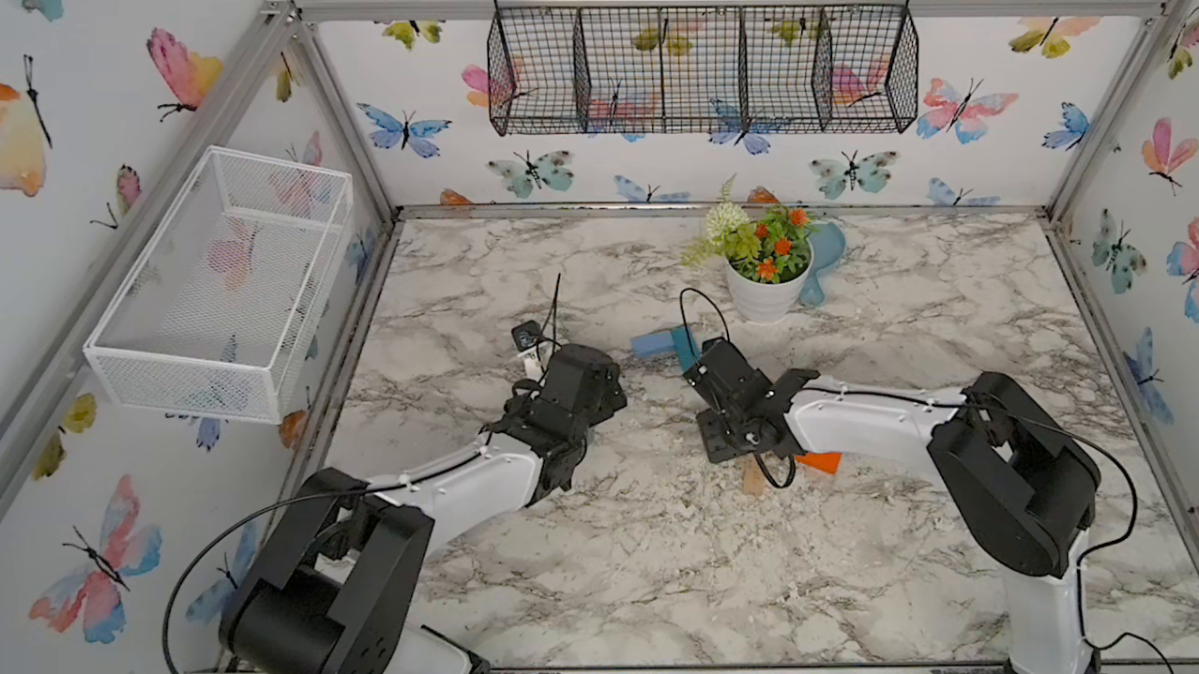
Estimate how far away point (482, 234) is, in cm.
121.3
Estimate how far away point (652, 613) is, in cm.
82.6
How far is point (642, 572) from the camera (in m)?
0.853
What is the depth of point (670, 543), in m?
0.875
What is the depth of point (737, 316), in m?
1.093
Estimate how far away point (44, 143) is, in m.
0.642
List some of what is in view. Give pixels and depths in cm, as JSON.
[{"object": "white pot with flowers", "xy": [769, 253], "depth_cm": 98.9}]
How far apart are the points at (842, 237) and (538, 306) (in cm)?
51.4
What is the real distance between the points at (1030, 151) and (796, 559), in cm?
78.0
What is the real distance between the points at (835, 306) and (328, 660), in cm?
84.0
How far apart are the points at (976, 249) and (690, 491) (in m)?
0.641
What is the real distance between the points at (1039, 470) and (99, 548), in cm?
85.3
